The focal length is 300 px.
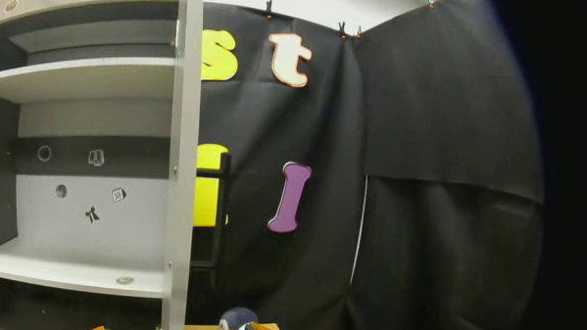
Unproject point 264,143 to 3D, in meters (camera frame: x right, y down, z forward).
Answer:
(-0.103, -0.086, 1.071)

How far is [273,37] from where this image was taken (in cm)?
109.8

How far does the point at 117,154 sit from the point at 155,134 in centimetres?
11.7

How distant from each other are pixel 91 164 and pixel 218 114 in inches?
19.12

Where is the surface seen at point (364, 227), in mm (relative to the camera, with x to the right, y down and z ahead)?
(309, 265, 1183)

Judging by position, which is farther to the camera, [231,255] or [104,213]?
[231,255]

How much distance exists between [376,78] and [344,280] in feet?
3.15

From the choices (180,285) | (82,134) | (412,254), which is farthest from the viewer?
(412,254)

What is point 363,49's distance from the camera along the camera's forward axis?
3.846 feet

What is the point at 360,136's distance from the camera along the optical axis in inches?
47.29

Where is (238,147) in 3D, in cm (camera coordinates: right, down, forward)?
(-19.0, -6.9, 103.3)

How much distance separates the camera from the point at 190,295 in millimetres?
957

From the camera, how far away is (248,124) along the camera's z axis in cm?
104.6

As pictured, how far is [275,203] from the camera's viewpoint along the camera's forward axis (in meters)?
1.08

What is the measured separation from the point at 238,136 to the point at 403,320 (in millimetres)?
984

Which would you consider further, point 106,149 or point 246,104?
point 246,104

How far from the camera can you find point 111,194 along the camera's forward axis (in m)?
0.66

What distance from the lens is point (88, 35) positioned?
533 mm

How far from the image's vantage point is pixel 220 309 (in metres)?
1.01

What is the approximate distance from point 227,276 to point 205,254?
14.2cm

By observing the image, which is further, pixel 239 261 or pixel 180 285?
pixel 239 261

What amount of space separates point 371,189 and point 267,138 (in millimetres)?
477

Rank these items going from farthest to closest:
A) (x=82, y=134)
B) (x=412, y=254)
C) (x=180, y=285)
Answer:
(x=412, y=254) → (x=82, y=134) → (x=180, y=285)
